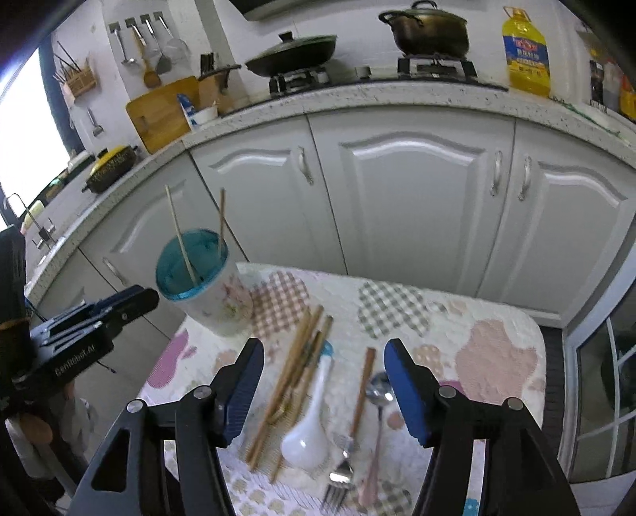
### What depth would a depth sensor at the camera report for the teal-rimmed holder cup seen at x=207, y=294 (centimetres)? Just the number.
29.1

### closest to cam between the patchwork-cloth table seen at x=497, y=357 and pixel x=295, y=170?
patchwork-cloth table seen at x=497, y=357

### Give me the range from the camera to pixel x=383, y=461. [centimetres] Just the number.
20.5

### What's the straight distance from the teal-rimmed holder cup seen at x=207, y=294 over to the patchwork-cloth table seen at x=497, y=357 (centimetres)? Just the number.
38.1

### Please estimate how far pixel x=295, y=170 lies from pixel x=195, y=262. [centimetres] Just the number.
37.5

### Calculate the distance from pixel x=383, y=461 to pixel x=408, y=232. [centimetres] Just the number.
54.3

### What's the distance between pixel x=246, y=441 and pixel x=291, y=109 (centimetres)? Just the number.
60.1

